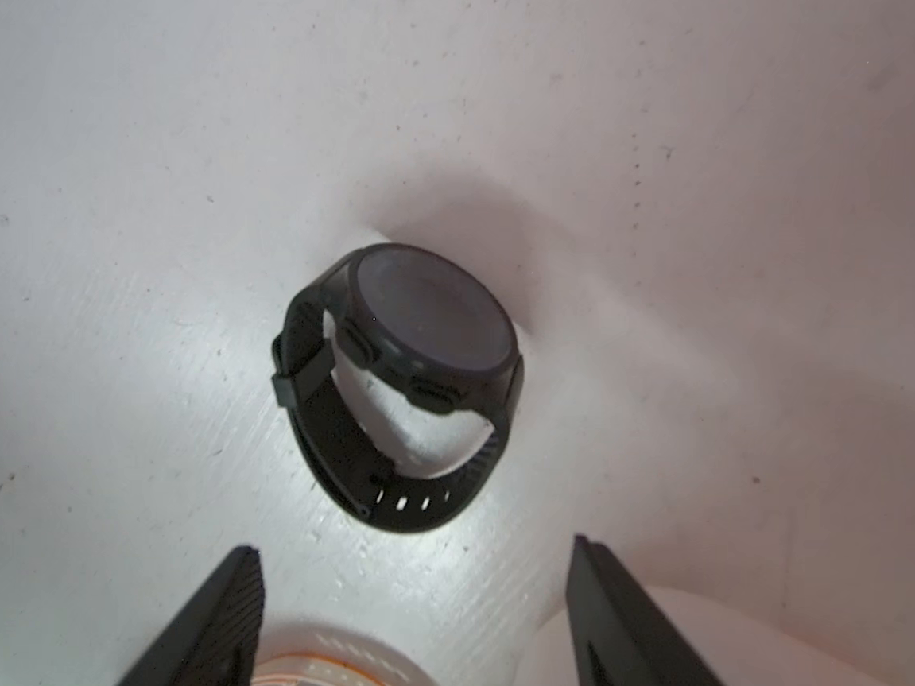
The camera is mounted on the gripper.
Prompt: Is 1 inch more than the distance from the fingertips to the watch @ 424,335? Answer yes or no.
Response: No.

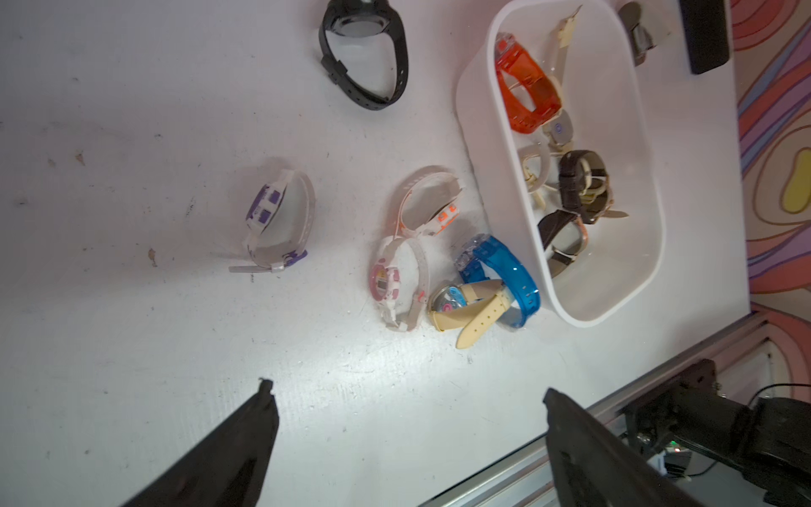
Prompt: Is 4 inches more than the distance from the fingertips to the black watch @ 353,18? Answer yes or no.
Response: No.

